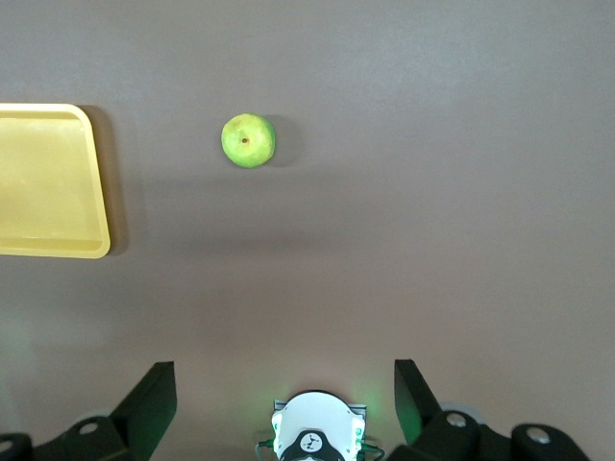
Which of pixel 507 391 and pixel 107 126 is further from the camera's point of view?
pixel 507 391

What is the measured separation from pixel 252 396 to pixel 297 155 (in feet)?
1.63

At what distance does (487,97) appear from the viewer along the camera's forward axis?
0.54 meters

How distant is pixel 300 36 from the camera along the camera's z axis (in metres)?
0.54

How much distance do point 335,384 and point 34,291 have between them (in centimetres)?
62.8

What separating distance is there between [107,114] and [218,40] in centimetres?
22.5

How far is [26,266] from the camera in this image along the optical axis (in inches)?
28.27

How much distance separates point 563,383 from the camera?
0.68 m

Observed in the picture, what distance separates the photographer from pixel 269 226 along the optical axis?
64.0cm

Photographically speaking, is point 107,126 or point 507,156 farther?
point 107,126

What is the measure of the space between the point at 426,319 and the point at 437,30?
18.32 inches

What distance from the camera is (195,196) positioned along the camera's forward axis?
25.13 inches

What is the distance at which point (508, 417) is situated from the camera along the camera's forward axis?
709 millimetres

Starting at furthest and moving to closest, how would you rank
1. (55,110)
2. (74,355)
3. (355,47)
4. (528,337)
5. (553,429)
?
(74,355) > (528,337) > (55,110) > (355,47) > (553,429)

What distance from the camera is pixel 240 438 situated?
0.80 m

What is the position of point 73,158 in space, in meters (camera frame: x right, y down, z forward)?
(-0.406, -0.126, 0.633)

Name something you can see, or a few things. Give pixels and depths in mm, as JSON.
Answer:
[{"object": "apple", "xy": [249, 140], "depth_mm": 532}]

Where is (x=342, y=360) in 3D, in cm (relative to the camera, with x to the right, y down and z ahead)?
(6.3, 24.6, 71.0)
